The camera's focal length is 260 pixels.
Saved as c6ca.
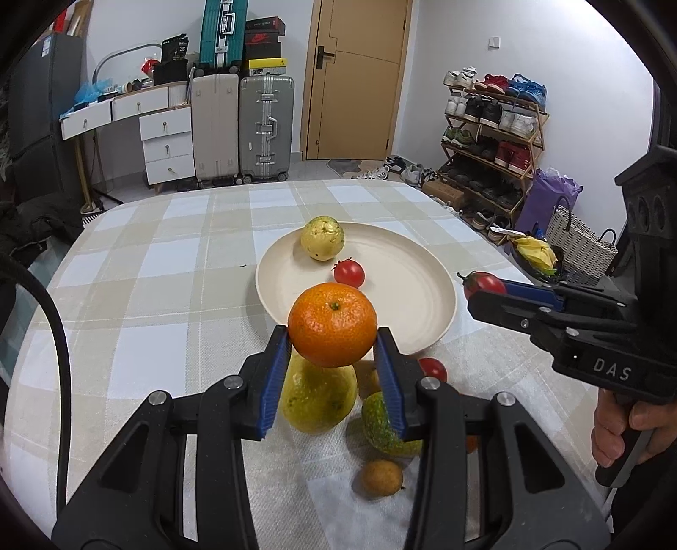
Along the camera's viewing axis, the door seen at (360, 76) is 1862 mm out.
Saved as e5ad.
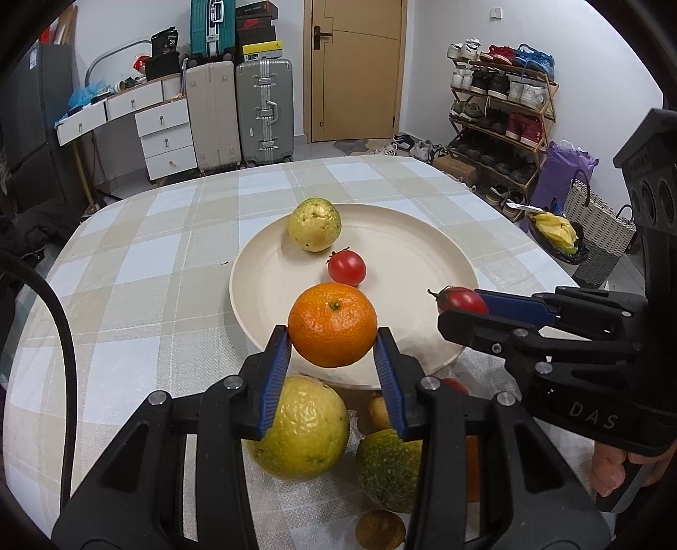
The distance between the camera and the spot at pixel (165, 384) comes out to 141 mm.
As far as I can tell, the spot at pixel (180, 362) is 156 mm from the camera.
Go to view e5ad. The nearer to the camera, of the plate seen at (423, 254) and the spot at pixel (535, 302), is the spot at pixel (535, 302).
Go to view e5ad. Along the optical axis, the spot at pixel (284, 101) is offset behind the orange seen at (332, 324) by 1246 mm.
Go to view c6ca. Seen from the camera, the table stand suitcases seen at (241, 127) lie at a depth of 1406 mm.
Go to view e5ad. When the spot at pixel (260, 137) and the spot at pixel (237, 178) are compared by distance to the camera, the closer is the spot at pixel (237, 178).
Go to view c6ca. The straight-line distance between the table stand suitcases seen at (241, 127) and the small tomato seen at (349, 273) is 1561 mm.
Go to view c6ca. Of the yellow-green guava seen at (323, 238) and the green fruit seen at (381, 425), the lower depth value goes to the green fruit.
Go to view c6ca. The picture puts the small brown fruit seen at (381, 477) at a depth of 110 mm.
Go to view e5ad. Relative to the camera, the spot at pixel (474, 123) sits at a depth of 1247 mm.
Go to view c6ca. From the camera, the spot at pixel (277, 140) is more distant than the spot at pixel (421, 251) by 1226 mm.
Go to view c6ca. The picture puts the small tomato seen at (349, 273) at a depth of 253 mm.
